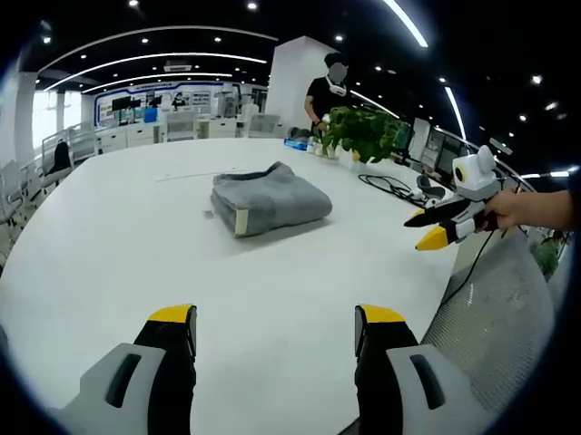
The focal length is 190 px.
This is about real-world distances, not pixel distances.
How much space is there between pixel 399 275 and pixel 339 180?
422 millimetres

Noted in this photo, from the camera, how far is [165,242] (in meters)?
0.246

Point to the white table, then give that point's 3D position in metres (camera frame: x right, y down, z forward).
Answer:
[127,254], at (-0.224, 0.049, 0.205)

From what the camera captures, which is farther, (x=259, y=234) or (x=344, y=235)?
(x=344, y=235)

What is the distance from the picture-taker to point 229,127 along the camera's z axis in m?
2.479

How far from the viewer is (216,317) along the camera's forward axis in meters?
0.170

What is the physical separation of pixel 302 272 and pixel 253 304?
0.082 meters

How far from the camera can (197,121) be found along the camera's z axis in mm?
2290

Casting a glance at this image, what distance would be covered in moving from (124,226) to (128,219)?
0.020 metres

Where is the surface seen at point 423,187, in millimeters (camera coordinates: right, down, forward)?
(613, -145, 672)

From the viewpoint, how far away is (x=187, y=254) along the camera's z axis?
0.236 metres

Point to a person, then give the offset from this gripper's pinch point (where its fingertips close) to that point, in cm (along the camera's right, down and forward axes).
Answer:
[327, 91], offset (39.9, -122.9, 131.1)

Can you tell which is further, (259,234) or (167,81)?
(167,81)

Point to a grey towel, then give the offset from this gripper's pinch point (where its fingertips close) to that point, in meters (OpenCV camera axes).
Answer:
(270, 200), offset (-0.017, -0.079, 0.162)

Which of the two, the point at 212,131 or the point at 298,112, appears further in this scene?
the point at 298,112

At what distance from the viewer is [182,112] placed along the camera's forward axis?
83.03 inches

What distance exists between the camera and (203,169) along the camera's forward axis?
1.731 feet

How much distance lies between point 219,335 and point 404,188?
88.8 centimetres

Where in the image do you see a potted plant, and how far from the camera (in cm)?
(363, 131), 67.1 cm

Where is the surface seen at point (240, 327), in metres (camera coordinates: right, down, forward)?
(-0.043, 0.107, 0.166)

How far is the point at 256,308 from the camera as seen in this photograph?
189 millimetres
